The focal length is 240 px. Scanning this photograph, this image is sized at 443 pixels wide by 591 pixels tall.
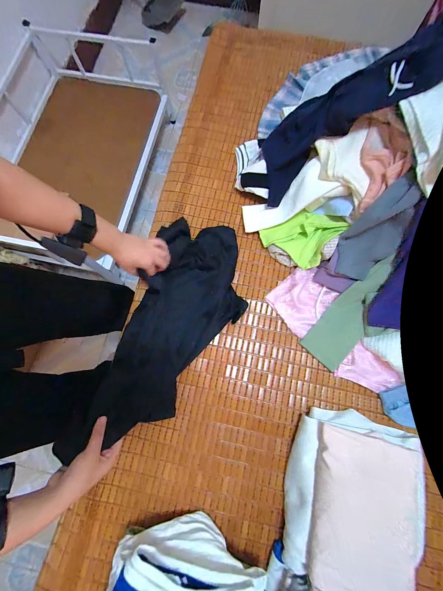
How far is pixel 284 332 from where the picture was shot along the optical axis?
1.876 ft

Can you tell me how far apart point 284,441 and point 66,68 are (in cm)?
169.4

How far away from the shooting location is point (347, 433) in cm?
45.9

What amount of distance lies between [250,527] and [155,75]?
6.321ft

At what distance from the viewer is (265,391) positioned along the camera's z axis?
54.5cm

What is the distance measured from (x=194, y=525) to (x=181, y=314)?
1.318ft

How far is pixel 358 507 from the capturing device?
0.40 metres

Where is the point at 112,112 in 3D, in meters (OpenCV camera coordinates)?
(-0.524, -0.877, 1.153)

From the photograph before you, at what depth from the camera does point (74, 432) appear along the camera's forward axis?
0.54 metres

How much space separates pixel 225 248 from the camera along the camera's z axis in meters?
0.59

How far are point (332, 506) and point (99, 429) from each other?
16.46 inches

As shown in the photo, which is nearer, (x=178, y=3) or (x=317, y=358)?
(x=317, y=358)

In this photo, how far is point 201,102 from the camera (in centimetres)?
72.9

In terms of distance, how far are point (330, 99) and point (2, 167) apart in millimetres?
666

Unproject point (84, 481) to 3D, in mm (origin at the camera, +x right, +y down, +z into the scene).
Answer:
(-204, 277, 358)

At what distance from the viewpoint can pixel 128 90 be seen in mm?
1117

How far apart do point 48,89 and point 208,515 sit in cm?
169.6

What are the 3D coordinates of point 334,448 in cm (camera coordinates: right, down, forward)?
(21.1, 28.4, 44.7)

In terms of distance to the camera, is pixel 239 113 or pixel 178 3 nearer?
pixel 239 113

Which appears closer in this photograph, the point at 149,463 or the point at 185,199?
the point at 149,463

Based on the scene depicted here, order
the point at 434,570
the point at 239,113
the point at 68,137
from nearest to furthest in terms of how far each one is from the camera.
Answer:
the point at 434,570 < the point at 239,113 < the point at 68,137

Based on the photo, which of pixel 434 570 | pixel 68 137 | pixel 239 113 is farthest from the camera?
pixel 68 137

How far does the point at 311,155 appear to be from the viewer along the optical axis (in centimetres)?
57.4
